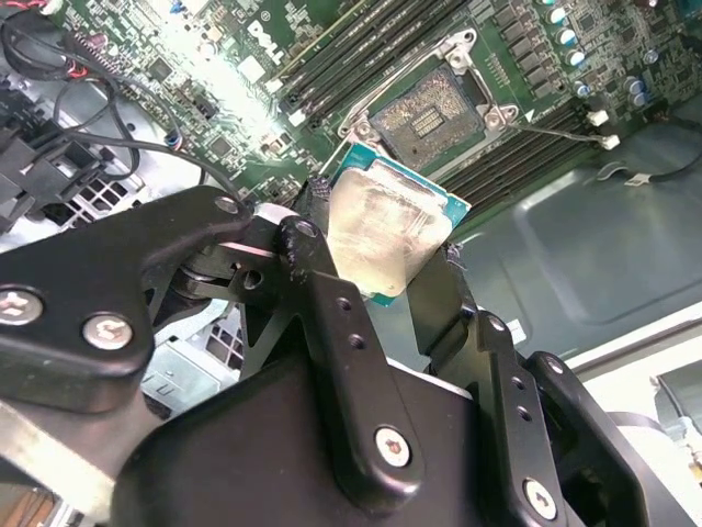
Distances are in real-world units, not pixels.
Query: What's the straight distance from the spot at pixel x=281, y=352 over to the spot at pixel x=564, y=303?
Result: ~196 millimeters
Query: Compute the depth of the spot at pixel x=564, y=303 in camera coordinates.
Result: ~237 millimeters
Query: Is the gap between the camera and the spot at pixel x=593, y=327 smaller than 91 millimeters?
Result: No
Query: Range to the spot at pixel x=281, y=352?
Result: ~92 millimeters
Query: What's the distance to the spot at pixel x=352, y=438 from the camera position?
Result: ~61 millimeters
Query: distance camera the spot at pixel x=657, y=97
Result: ~274 millimeters
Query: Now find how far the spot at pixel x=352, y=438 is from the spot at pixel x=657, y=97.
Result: ~318 millimeters
